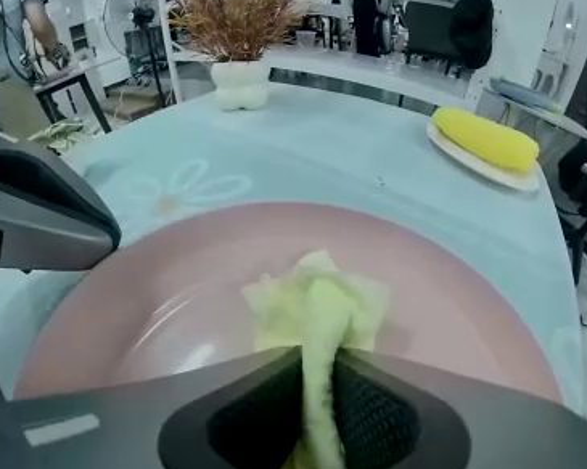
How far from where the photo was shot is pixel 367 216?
5.66 inches

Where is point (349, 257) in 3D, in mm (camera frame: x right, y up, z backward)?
(36, -15, -151)

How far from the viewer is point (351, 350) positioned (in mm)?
98

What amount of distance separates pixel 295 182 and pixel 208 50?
11.48 inches

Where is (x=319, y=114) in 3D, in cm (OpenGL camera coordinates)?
(3.9, 19.4, -36.5)

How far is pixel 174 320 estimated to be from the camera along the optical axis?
12.8 cm

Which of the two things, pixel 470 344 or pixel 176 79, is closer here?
pixel 470 344

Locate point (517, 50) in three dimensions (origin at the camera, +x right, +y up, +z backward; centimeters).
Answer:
(96.2, 81.5, -63.9)

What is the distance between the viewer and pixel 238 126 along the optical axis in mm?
339

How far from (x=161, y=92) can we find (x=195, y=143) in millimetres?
2675

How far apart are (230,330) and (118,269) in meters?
0.072

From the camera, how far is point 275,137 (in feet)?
1.009

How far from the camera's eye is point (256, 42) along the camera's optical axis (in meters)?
0.309

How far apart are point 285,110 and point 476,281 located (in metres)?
0.379

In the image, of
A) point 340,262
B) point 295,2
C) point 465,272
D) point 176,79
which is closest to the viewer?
point 465,272

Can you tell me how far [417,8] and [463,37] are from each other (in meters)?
0.813

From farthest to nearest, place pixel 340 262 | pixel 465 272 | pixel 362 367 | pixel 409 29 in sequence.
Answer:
pixel 409 29 > pixel 340 262 > pixel 465 272 > pixel 362 367

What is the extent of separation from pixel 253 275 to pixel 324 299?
0.056 metres

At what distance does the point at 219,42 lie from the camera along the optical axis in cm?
30.2

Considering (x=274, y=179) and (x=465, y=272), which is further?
(x=274, y=179)

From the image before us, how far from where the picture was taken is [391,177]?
23.8 centimetres

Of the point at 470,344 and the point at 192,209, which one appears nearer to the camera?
the point at 470,344

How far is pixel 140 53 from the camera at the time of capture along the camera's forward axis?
2.872m
